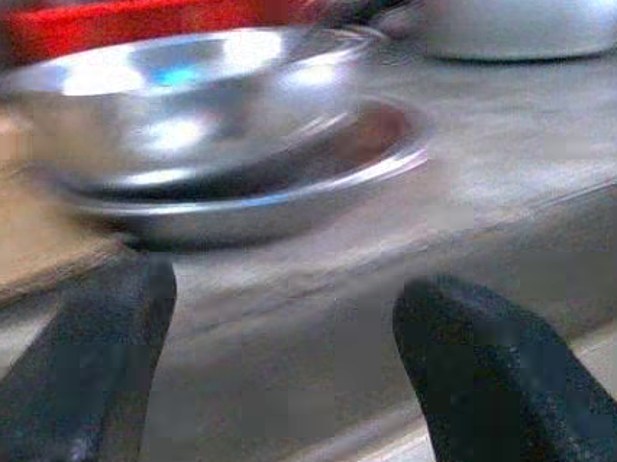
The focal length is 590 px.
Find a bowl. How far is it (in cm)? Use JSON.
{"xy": [202, 113], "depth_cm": 18.9}
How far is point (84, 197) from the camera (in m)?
0.213
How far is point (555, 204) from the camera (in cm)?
24.5
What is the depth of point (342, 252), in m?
0.213
